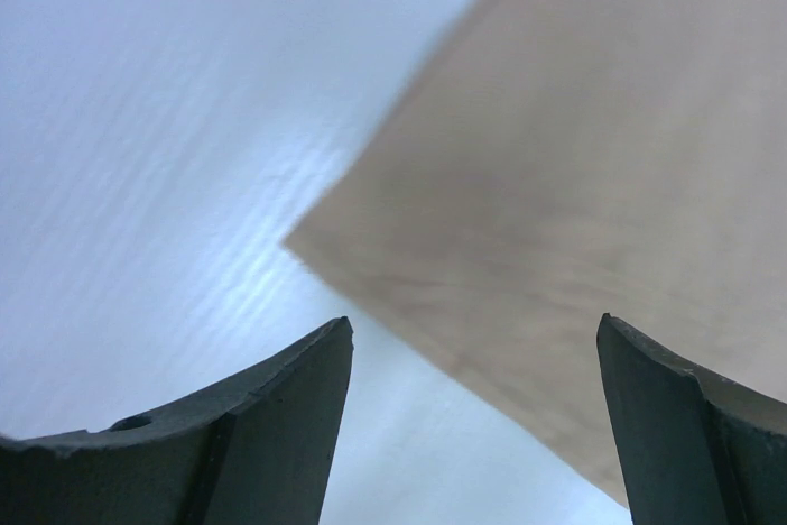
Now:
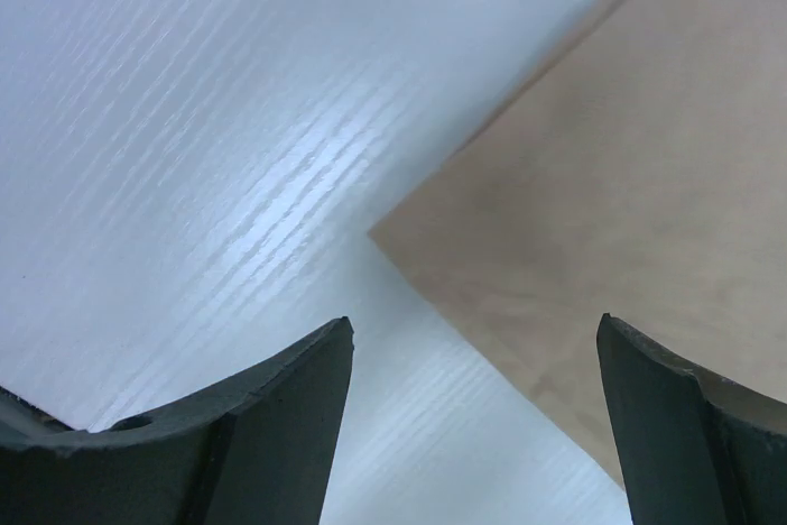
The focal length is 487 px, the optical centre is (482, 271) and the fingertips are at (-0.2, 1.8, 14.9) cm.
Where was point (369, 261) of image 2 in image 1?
[286, 267]
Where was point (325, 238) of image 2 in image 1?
[247, 252]
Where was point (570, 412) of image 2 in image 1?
[492, 385]
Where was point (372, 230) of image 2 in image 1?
[286, 237]
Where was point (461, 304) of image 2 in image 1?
[374, 295]
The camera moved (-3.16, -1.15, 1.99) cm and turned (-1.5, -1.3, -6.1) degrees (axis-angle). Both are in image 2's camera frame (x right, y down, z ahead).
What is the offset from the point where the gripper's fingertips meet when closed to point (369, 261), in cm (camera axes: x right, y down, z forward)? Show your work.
In image 1: (286, 267)
Lens distortion: small
With the camera's turn undone = (286, 267) rotated by (1.5, 1.3, 6.1) degrees = (301, 234)
Shift in x = 301 − 369 = -68 px
Pixels from centre = 301 − 482 = -181 px
Depth = (focal length × move right − pixels from centre × move ahead) ÷ shift = (487 × (-3.16) − (-181) × 1.99) ÷ (-68) = (-1538.92 − (-360.19)) ÷ (-68) = -1178.73 ÷ (-68) = 17.3 cm
Right of the camera = (x − centre x) × depth ÷ focal length = (369 − 482) × 17.3 ÷ 487 = -4.0 cm
Down from the camera = (y − centre y) × depth ÷ focal length = (261 − 271) × 17.3 ÷ 487 = -0.4 cm
Offset = (right, down, depth) − fingertips = (-4.0, -0.4, 17.3) − (-0.2, 1.8, 14.9) = (-3.8, -2.2, 2.4) cm
Is that point where the fingertips would close? no
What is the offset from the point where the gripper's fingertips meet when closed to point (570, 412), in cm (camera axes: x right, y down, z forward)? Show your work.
In image 1: (492, 385)
Lens distortion: small
With the camera's turn undone = (492, 385) rotated by (1.5, 1.3, 6.1) degrees = (492, 373)
Shift in x = 492 − 570 = -78 px
Pixels from centre = 492 − 482 = 10 px
Depth = (focal length × move right − pixels from centre × move ahead) ÷ shift = (487 × (-3.16) − 10 × 1.99) ÷ (-78) = (-1538.92 − 19.9) ÷ (-78) = -1558.82 ÷ (-78) = 20.0 cm
Right of the camera = (x − centre x) × depth ÷ focal length = (570 − 482) × 20.0 ÷ 487 = 3.6 cm
Down from the camera = (y − centre y) × depth ÷ focal length = (412 − 271) × 20.0 ÷ 487 = 5.8 cm
Offset = (right, down, depth) − fingertips = (3.6, 5.8, 20.0) − (-0.2, 1.8, 14.9) = (3.8, 4.0, 5.1) cm
Is that point where the fingertips would close? no
